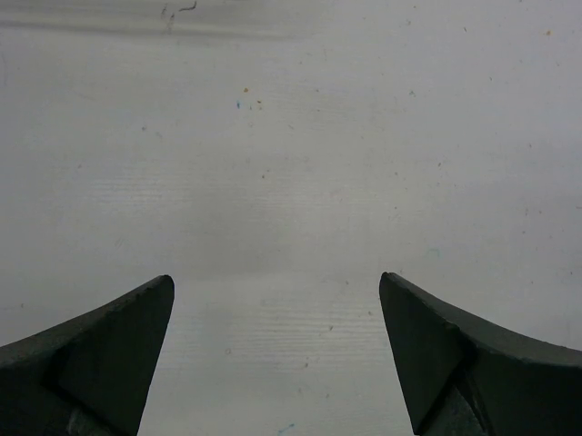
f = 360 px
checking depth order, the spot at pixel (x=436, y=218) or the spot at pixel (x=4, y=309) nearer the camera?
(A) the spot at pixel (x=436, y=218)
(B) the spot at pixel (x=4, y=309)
B
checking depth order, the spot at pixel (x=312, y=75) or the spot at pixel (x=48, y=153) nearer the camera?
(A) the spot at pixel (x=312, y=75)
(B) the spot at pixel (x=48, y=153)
B
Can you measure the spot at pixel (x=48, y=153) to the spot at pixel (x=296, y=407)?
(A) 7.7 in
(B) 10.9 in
B
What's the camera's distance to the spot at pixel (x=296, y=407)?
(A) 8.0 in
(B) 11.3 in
B
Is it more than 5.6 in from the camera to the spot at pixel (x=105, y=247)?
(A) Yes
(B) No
A
